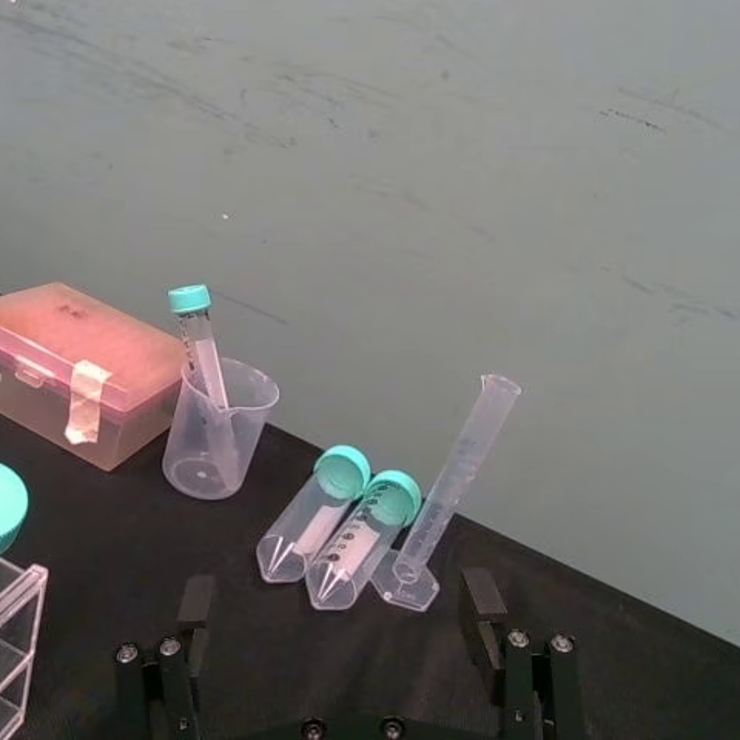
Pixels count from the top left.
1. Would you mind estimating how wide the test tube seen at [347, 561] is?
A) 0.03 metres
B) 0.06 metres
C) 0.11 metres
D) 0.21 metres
A
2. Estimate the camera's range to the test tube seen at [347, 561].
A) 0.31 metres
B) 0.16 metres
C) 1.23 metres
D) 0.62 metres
A
